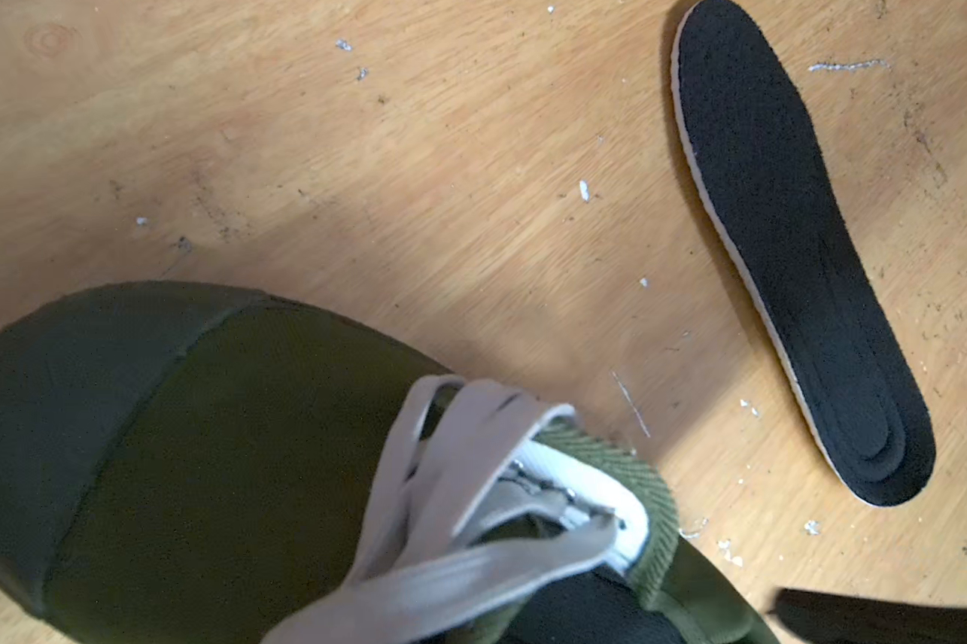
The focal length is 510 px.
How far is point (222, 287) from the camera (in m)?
0.15
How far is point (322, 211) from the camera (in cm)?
17.8
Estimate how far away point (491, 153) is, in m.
0.20
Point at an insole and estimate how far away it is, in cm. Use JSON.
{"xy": [750, 142], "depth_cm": 23.8}
